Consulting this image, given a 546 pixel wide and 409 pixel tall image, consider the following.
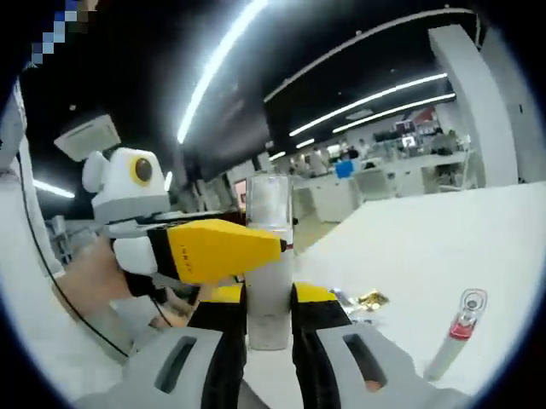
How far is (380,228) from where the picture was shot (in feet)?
2.236

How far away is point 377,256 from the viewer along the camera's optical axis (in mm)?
512

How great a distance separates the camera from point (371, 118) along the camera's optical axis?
14.221 ft

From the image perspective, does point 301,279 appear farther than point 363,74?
No

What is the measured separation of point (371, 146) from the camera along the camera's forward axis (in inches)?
183.21

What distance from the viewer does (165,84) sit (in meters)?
1.671

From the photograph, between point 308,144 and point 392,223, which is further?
point 308,144

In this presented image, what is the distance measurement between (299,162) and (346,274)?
5.191 m

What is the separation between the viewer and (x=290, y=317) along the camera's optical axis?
0.317 feet

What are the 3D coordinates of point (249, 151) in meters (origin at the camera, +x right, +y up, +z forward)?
(-0.070, 0.188, 0.606)

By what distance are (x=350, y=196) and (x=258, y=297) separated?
2795 mm

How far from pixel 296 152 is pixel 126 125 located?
4721 mm

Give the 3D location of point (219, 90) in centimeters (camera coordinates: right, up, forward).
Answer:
(-21.7, 49.9, 65.2)

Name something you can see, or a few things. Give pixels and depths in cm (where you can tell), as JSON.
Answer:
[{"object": "slim tube", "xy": [456, 334]}, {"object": "shiny foil packet", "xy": [363, 300], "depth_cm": 35.7}, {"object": "table", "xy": [426, 247]}]

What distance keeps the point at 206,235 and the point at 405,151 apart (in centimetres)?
535.1

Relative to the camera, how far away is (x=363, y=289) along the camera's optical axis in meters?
0.398

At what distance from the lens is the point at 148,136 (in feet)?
8.333

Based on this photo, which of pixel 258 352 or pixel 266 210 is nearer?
pixel 266 210
